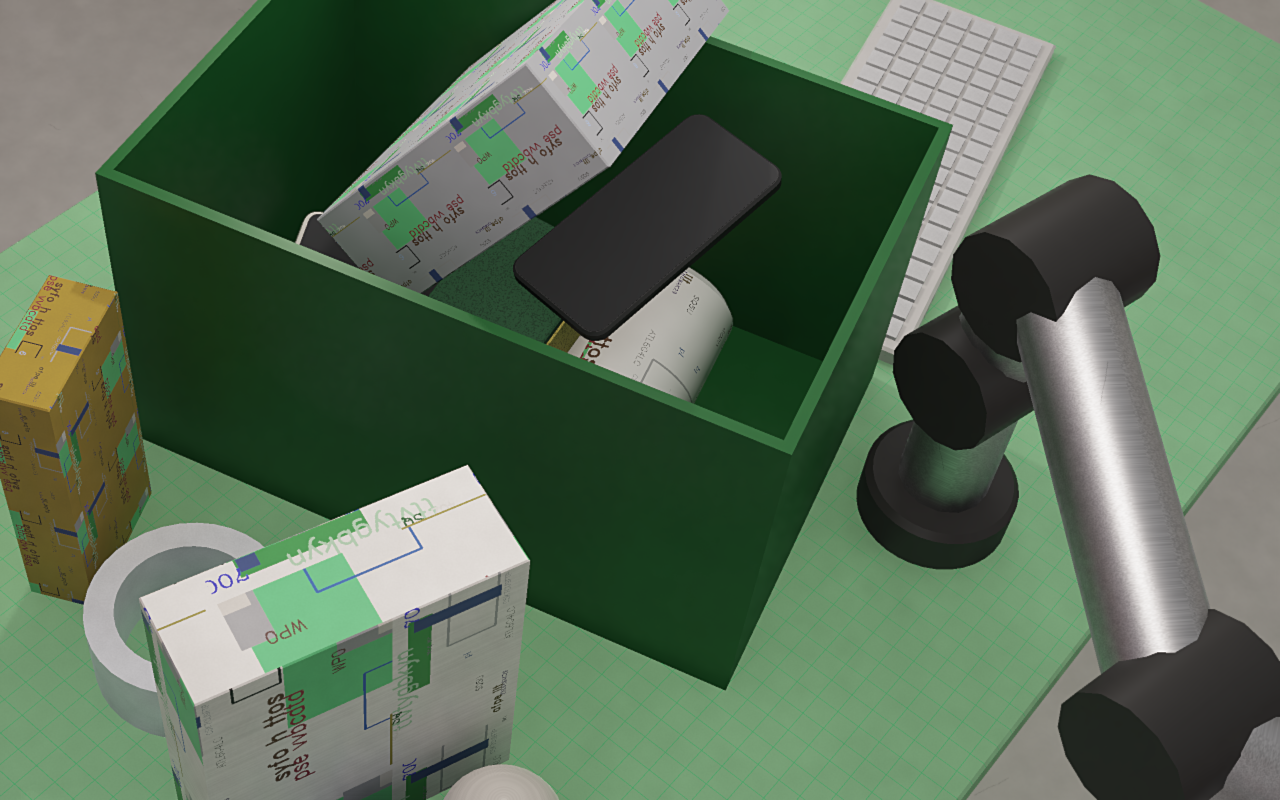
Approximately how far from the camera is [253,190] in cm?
110.2

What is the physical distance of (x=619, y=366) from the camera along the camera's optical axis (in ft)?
3.330

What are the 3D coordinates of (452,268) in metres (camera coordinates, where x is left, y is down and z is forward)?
(0.096, -0.067, 0.940)

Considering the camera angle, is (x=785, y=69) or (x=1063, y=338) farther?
(x=785, y=69)

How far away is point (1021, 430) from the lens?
3.864 ft

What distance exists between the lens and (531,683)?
102.5 centimetres

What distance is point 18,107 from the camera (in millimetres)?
2403

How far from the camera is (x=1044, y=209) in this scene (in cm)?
92.4

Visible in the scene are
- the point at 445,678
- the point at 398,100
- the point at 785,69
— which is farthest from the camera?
the point at 398,100

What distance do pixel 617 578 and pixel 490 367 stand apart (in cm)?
15.5

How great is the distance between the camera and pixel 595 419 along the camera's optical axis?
90.7cm

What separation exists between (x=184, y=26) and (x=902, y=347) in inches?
69.84

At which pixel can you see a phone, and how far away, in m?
[646,226], 1.007 m

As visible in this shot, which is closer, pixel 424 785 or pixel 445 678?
pixel 445 678

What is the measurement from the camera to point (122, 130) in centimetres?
239.7

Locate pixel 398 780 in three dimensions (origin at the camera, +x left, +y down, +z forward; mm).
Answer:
(123, 194, 938)

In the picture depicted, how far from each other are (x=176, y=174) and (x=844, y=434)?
43.3 centimetres

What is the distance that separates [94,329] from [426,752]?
0.270 meters
